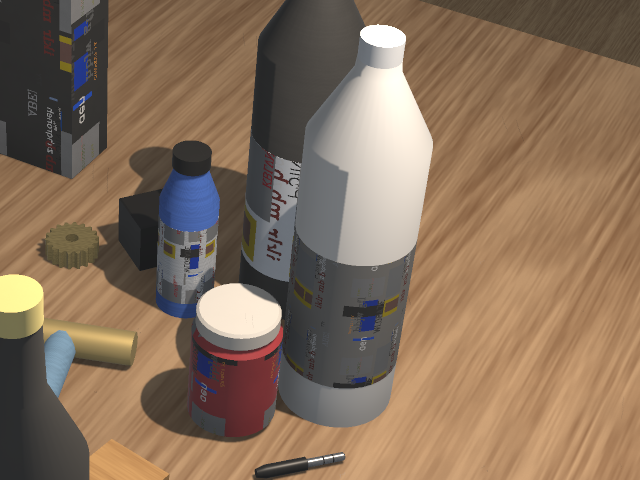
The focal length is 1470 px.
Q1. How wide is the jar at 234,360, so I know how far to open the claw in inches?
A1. 2.5 inches

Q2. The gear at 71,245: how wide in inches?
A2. 1.7 inches

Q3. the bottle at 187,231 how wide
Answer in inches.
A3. 1.8 inches

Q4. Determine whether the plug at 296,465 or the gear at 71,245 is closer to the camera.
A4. the plug

